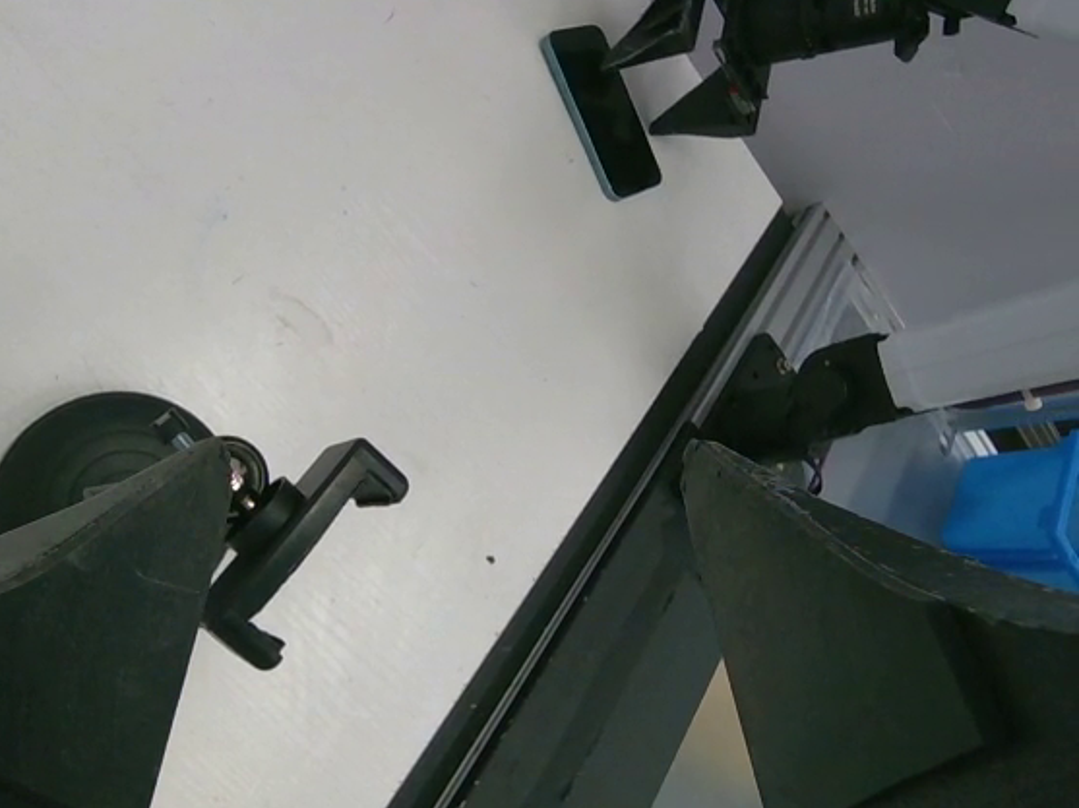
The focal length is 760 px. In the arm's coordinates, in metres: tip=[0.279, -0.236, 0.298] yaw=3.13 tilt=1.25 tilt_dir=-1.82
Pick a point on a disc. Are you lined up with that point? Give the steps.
Disc: pixel (95, 440)
Going straight down, the gripper lands at: (266, 507)
Error right in the image: about -0.027 m
Error up in the image: about 0.045 m
Image right, in the arm's axes = (cos(yaw), sin(yaw)) = (cos(3.13), sin(3.13)) = (-1.000, 0.012)
Image up, in the arm's axes = (-sin(yaw), cos(yaw)) = (-0.012, -1.000)
Move = error right * image right + error up * image up = -0.027 * (-1.000, 0.012) + 0.045 * (-0.012, -1.000) = (0.026, -0.045) m
Goal = tip + move = (0.279, -0.236) + (0.026, -0.045) = (0.305, -0.281) m
Length of the move = sqrt(0.026^2 + (-0.045)^2) = 0.052 m
Lined up (within 0.02 m)? 0.052 >= 0.02, so no
